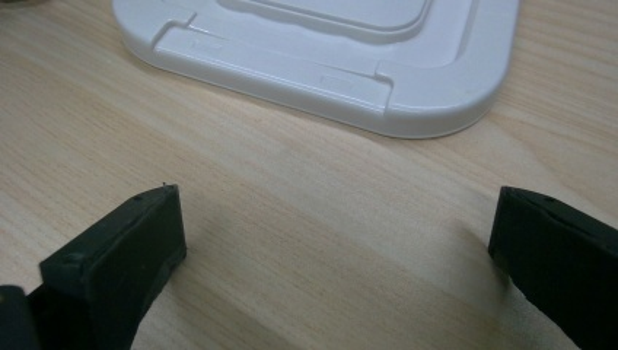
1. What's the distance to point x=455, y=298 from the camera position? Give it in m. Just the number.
0.090
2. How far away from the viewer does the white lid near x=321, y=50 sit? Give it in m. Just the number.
0.127
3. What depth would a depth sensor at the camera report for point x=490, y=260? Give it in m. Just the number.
0.095
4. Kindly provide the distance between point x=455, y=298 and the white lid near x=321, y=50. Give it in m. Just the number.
0.100
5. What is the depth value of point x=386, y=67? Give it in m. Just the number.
0.114
